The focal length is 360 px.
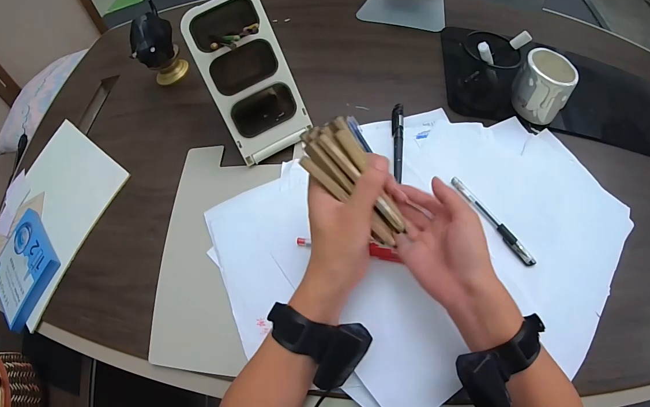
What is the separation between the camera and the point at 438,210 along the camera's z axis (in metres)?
0.345

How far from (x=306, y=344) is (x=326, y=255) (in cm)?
8.3

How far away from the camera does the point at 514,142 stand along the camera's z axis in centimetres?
45.4

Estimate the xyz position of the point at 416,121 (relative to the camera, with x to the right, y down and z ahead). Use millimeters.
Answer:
(127, -120, 485)

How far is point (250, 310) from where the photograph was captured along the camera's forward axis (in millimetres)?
395

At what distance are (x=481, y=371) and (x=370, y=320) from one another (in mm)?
152

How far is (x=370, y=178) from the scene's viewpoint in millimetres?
301

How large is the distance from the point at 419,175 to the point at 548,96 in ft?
0.755

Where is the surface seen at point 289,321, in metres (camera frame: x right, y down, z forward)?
(-0.033, 0.106, 0.308)

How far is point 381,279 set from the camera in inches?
15.77

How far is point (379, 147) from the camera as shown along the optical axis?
46.6 centimetres

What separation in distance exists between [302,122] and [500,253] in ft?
1.009

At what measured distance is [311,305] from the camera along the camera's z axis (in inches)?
11.87

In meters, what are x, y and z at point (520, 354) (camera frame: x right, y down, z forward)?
(0.171, 0.129, 0.255)

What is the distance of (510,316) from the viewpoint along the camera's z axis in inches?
10.52

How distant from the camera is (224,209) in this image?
1.516ft
